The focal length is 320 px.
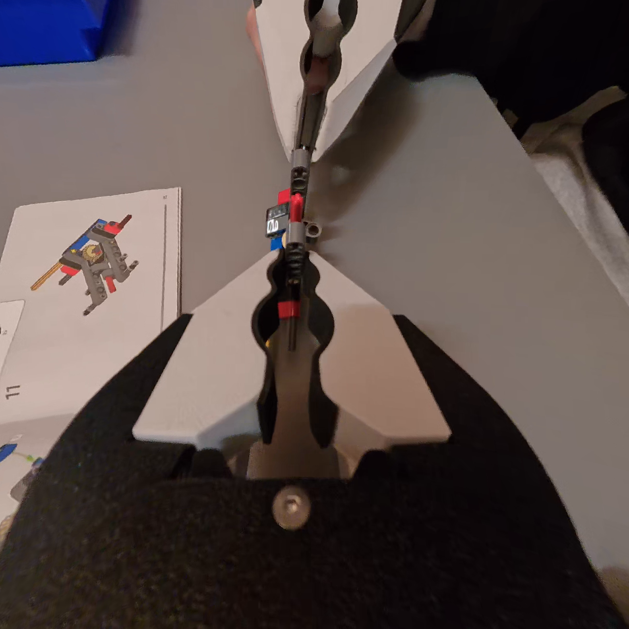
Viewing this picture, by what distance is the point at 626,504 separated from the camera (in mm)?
156

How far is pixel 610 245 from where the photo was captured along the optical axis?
0.273 metres

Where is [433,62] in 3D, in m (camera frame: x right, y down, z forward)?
(0.096, -0.206, 0.249)

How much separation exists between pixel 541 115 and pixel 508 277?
0.217 m

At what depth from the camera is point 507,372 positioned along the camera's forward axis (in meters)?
0.174

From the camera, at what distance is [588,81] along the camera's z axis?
10.79 inches

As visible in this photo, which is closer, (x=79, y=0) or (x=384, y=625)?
(x=384, y=625)

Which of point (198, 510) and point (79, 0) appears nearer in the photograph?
point (198, 510)

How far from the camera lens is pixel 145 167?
0.208 meters

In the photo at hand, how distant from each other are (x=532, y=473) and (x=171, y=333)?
0.086m

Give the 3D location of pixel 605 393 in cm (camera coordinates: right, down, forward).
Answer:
(14.4, 3.7, 17.3)

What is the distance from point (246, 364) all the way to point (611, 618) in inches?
2.76

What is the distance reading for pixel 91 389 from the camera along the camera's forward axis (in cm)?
15.4

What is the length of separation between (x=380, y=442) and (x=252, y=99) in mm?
270

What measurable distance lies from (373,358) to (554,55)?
1.073ft

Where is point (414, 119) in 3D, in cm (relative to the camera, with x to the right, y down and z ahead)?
(7.6, -15.2, 23.9)

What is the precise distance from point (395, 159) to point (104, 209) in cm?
20.1

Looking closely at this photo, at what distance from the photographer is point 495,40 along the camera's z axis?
236 mm

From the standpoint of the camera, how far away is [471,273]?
19.4 centimetres

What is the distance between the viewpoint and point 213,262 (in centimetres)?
18.6
